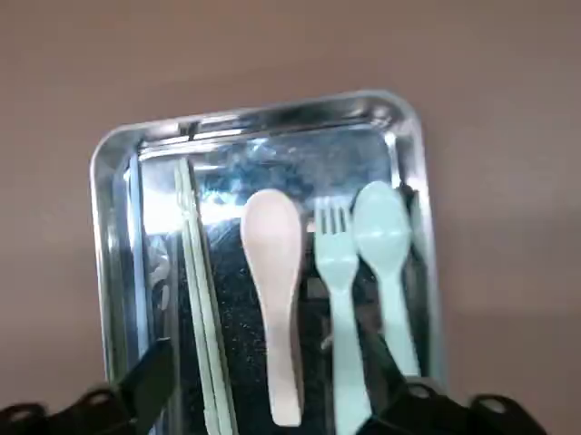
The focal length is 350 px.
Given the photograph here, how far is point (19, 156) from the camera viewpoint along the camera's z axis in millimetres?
254

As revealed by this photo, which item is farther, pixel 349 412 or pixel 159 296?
pixel 159 296

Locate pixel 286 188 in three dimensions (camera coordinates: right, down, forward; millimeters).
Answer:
(-3, -19, 222)

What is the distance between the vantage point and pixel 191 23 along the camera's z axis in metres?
0.238

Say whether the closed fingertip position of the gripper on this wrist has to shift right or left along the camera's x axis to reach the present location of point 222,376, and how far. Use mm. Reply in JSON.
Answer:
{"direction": "left", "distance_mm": 35}

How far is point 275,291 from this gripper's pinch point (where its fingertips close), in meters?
0.053

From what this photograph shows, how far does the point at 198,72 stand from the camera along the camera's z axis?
0.236 m

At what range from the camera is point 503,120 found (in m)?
0.208

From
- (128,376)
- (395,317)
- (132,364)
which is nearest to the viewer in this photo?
(128,376)

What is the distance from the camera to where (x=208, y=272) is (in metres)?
0.229

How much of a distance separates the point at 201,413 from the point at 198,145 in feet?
0.568

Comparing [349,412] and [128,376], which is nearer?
[128,376]

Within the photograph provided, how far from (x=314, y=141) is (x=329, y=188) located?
3.1 centimetres

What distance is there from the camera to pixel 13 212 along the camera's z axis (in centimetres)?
25.4

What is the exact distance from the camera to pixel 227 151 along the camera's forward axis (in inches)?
8.96

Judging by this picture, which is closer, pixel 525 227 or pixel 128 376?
pixel 128 376

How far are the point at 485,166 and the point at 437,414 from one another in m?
0.166

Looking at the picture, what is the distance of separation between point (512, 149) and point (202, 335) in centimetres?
22.2

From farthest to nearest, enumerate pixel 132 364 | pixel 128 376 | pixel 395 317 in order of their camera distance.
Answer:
pixel 132 364 > pixel 395 317 > pixel 128 376

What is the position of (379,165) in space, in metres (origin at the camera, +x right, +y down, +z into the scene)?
(0.053, -0.033, 0.213)

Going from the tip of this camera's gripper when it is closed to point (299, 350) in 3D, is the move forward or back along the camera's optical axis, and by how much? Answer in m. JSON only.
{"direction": "forward", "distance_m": 0.061}

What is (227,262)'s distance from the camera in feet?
0.745

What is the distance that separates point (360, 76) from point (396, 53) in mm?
25

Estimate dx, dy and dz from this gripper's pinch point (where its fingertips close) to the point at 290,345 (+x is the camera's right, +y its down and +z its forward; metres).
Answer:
(0.008, 0.020, 0.051)

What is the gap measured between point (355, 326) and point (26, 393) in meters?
0.239

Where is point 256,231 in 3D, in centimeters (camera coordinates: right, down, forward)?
(-2.1, 0.7, 21.1)

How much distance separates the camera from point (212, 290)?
8.99 inches
